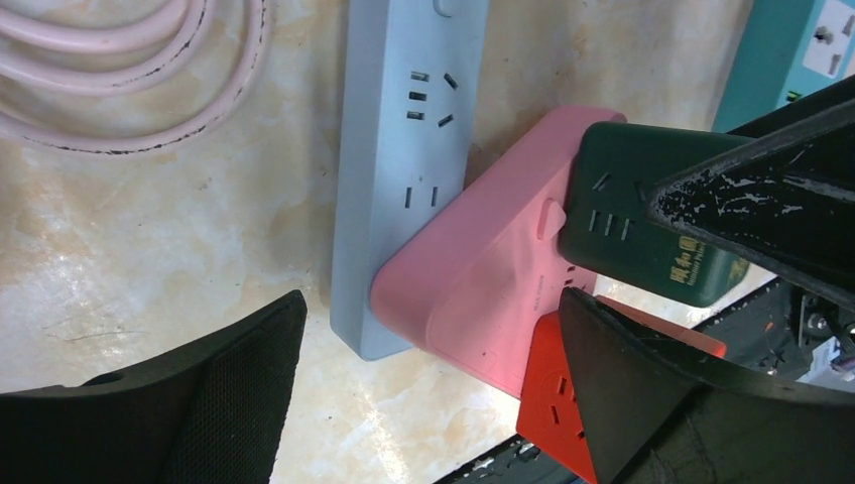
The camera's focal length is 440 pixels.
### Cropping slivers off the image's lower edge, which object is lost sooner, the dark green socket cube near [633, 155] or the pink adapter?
the pink adapter

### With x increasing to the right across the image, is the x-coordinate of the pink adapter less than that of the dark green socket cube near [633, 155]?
yes

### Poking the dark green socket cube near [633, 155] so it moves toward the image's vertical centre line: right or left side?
right

